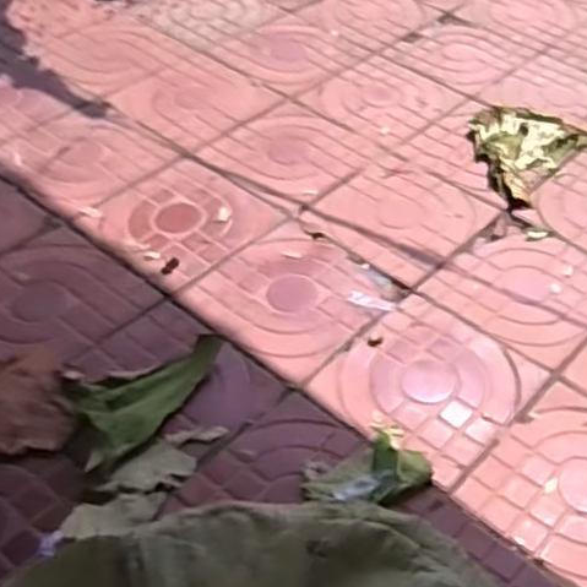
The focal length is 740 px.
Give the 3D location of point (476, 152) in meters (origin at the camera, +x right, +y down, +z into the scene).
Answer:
(0.435, -0.325, 1.734)

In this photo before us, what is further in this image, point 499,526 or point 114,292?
point 114,292

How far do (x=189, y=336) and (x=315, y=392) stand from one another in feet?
1.02

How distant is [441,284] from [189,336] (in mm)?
497

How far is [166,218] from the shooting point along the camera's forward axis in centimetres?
172.1

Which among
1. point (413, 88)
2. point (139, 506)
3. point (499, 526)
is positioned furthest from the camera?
point (413, 88)

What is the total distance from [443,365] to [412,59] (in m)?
1.23

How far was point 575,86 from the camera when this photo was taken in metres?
2.00

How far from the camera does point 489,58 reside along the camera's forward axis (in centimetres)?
215.6

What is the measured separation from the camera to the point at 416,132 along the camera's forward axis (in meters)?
1.89

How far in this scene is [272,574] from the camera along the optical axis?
637 millimetres

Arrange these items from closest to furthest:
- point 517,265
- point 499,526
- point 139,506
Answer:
1. point 499,526
2. point 139,506
3. point 517,265

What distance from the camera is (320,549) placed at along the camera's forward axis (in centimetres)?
62.8

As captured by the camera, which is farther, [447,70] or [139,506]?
[447,70]

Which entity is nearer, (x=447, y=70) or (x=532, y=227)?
(x=532, y=227)

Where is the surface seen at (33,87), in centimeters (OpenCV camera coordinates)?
(-72.6, -57.6, 239.6)

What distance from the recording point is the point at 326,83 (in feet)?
6.95

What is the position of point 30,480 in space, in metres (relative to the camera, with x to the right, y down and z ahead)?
(-0.409, 0.303, 1.220)

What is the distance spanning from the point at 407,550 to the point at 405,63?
1803 millimetres

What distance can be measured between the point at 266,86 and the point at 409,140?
498 mm

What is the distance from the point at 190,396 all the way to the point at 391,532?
0.71 m

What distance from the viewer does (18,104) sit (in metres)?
2.33

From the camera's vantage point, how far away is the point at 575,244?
146.0cm
